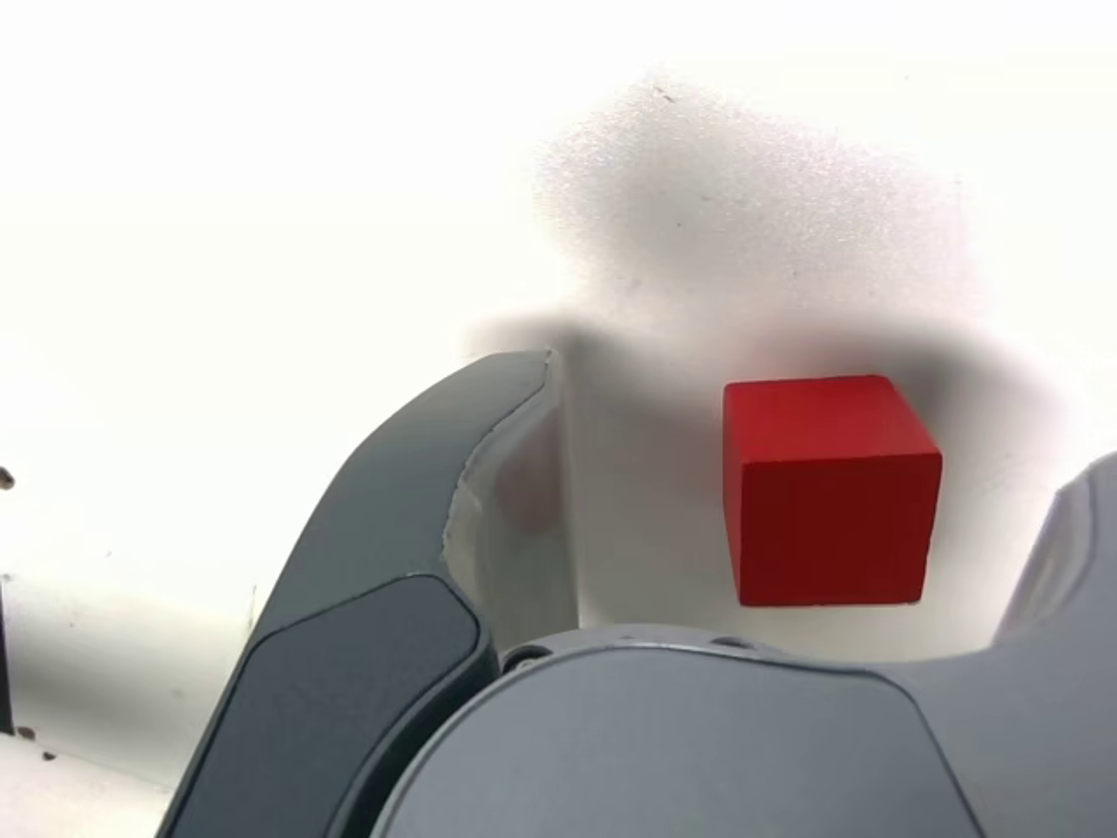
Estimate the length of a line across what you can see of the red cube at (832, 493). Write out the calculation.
Actual size ≈ 5.3 cm
Edges: (830, 380), (835, 603)
Apparent size = √((835 − 830)² + (603 − 380)²) = 223 px
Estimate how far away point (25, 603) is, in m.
0.246
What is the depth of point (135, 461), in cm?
21.0
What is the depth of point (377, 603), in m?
0.073
